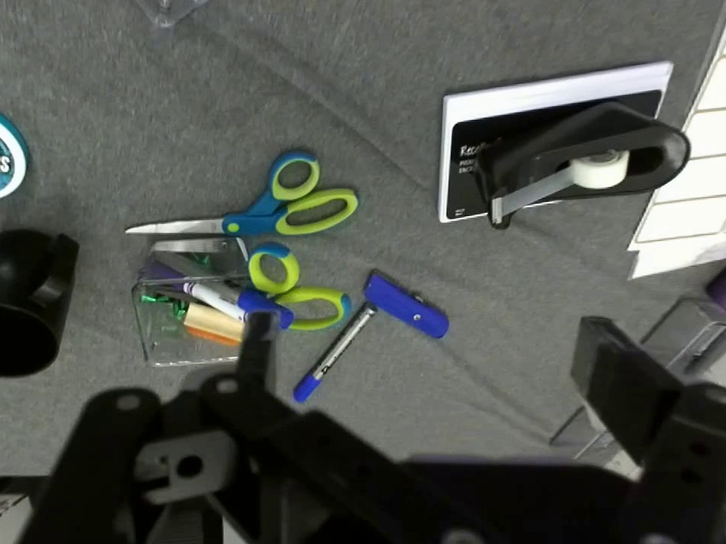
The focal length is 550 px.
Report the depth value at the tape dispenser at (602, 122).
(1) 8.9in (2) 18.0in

2

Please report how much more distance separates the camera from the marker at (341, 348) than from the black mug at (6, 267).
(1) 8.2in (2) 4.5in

1

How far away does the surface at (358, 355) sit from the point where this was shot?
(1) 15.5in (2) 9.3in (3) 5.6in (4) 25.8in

4

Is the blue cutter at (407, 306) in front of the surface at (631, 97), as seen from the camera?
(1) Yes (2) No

2

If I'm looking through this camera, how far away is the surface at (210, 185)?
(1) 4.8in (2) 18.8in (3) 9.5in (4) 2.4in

2

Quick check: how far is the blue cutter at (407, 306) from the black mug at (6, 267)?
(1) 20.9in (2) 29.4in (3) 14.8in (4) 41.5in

3

